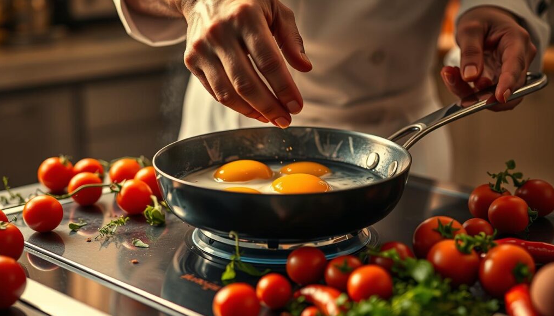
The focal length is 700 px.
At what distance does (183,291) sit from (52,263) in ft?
0.62

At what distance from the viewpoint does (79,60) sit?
2.53m

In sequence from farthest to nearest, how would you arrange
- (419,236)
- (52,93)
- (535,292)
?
(52,93) > (419,236) > (535,292)

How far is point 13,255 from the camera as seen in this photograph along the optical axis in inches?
31.4

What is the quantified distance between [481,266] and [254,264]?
251mm

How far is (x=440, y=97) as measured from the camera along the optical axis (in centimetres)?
280

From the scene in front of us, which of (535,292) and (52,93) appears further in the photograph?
(52,93)

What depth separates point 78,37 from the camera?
9.33 feet

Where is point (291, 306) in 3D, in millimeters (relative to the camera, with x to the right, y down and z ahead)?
(14, 145, 681)

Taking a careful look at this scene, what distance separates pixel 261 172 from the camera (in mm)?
956

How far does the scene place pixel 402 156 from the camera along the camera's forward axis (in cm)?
88

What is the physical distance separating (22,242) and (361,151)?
0.46 m

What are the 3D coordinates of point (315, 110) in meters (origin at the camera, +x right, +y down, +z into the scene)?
(0.08, -0.10, 1.42)

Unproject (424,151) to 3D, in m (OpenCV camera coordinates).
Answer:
(0.31, -0.01, 1.47)

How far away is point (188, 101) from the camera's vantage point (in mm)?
1611

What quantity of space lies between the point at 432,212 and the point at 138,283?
463 millimetres

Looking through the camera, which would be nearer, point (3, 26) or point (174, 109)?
point (3, 26)

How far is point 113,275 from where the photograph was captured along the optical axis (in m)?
0.78

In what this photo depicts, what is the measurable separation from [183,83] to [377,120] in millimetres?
1767

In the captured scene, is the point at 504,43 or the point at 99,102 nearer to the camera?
the point at 504,43

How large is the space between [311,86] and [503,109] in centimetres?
46

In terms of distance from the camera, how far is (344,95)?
1.42 m

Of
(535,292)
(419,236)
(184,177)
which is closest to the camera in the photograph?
(535,292)
